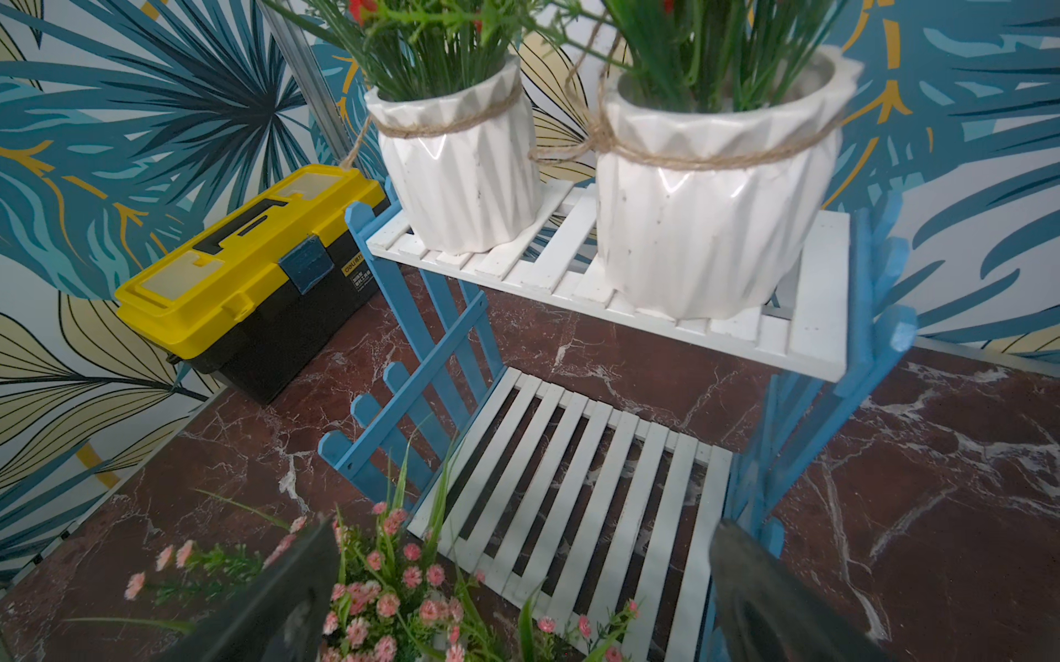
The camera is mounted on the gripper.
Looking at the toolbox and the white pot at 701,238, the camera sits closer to the white pot.
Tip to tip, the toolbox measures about 0.338 metres.
